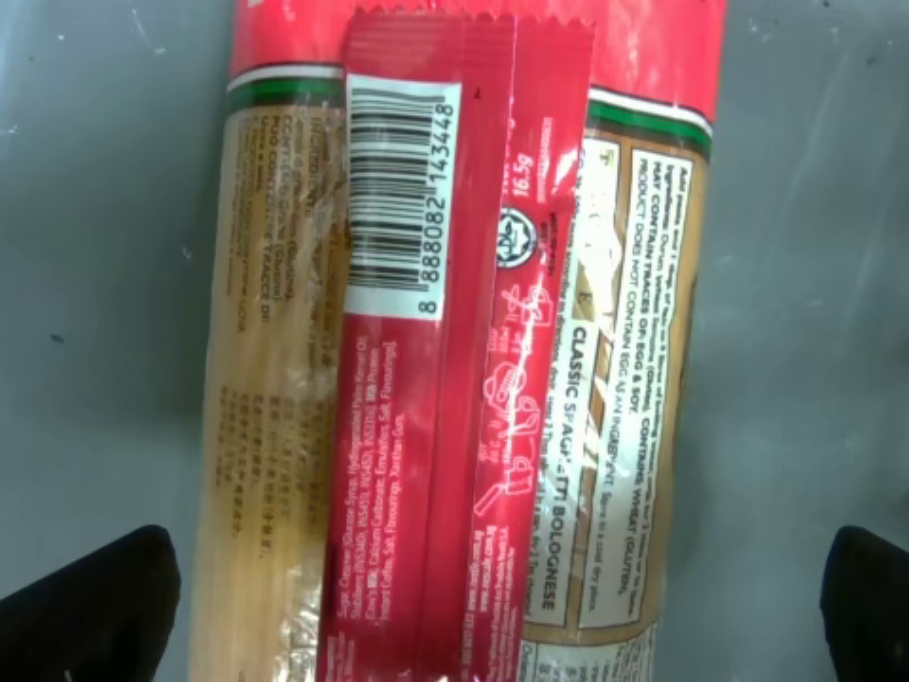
- Looking down the gripper's axis, how far ahead of the tips is the red pack seen at 464,161 (millimetres)? Number only.
= 6
- How far should you strafe to line up with the red pack seen at 464,161 (millimetres)? Number only. Positive means right.
= -2
- In the gripper's own coordinates, how far up or down is the red pack seen at 464,161 from its approach axis (millimetres)? Number only. Count down as positive.
= -59
